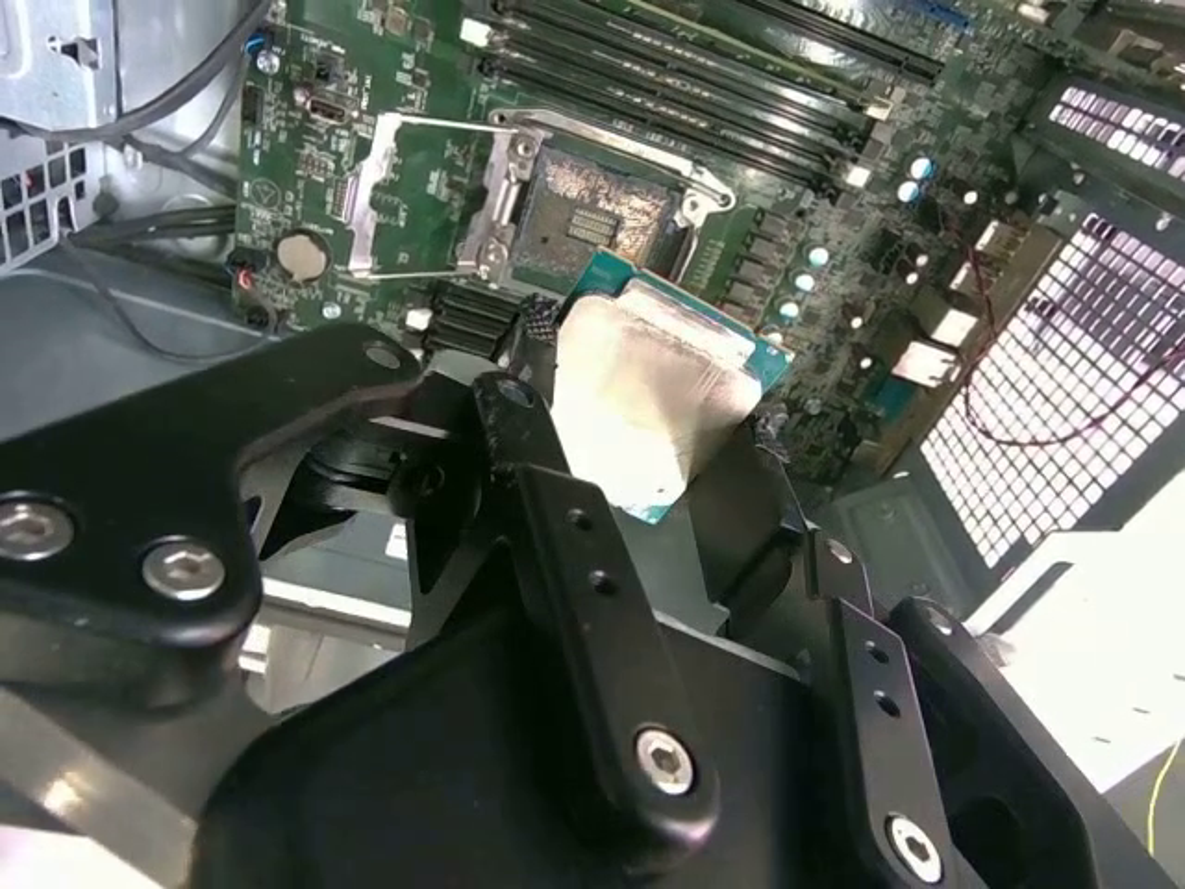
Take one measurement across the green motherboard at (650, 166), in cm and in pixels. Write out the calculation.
True span ~ 28.5 cm
Edge pixels: (260, 53), (963, 257)
Span in pixels = sqrt((963 - 260)**2 + (257 - 53)**2) = 732 px
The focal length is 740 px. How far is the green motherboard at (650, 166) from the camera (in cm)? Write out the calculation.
Distance from the camera = focal length * true span / span in pixels = 740 * 28.5 / 732 = 28.8 cm
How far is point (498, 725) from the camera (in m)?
0.067
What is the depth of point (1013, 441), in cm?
26.5
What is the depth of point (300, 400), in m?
0.087
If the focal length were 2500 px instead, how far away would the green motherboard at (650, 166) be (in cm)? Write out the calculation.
Distance from the camera = focal length * true span / span in pixels = 2500 * 28.5 / 732 = 97.3 cm
